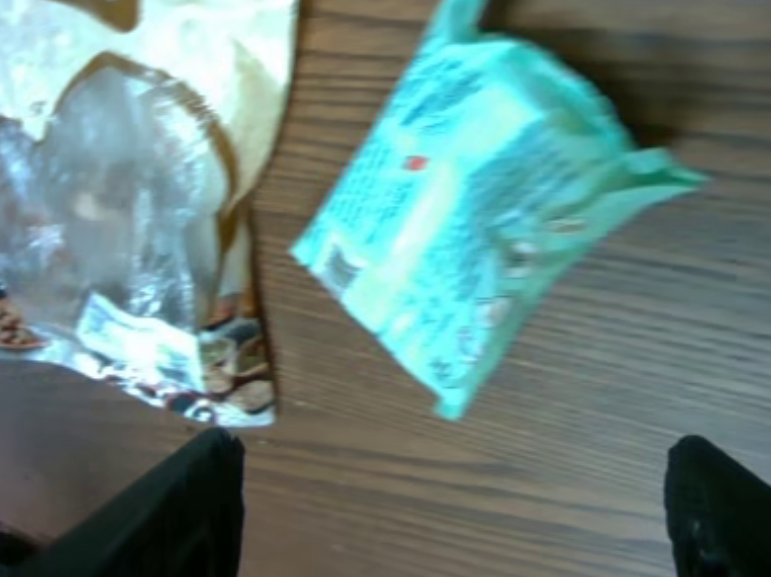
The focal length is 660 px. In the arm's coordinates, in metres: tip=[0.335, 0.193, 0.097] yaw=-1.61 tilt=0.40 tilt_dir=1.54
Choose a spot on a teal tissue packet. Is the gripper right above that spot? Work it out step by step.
Teal tissue packet: pixel (498, 175)
Going straight down, the gripper lands at: (600, 244)
Error right in the image ≈ -0.024 m
Error up in the image ≈ 0.017 m
Image right, in the arm's axes = (cos(yaw), sin(yaw)) = (cos(-1.61), sin(-1.61)) = (-0.039, -0.999)
Image up, in the arm's axes = (-sin(yaw), cos(yaw)) = (0.999, -0.039)
Move = error right × image right + error up × image up = -0.024 × (-0.039, -0.999) + 0.017 × (0.999, -0.039) = (0.018, 0.023) m
New position = tip + move = (0.335, 0.193) + (0.018, 0.023) = (0.353, 0.216) m
Length of the move = √(0.018² + 0.023²) = 0.029 m
Lined up (within 0.02 m)? 0.029 ≥ 0.02, so no
